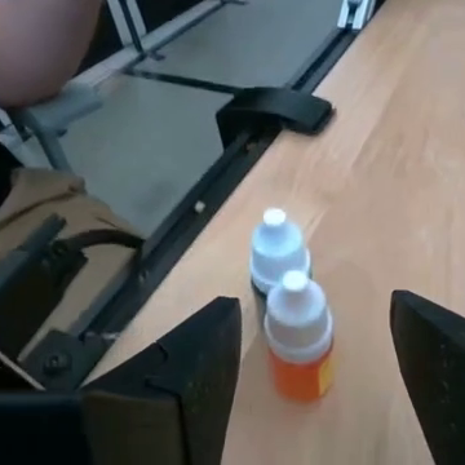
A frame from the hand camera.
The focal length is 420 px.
fingertip-to-black frame rail @ column 249, row 144 displacement (meters): left: 0.025, up: 0.023, forward: 0.127
finger-to-orange food coloring bottle @ column 299, row 342 gap (meters): 0.012
